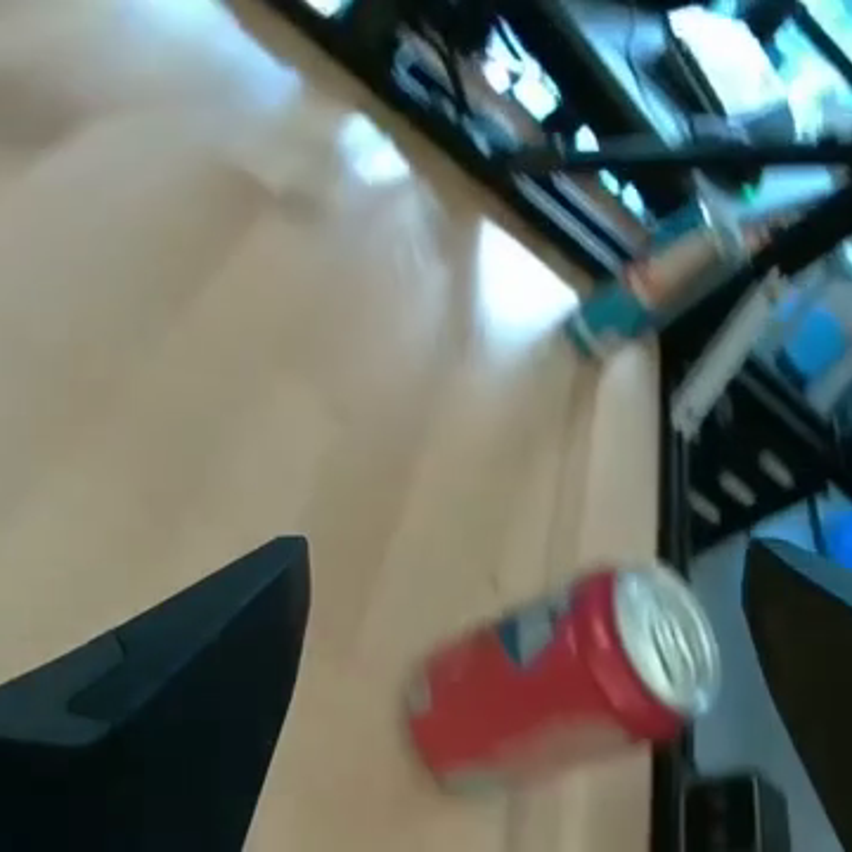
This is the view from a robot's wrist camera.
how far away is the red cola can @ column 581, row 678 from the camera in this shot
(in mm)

That's 261 mm.

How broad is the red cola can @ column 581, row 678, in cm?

Around 6 cm, I'd say.

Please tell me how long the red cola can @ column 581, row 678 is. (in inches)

Around 5 in long.

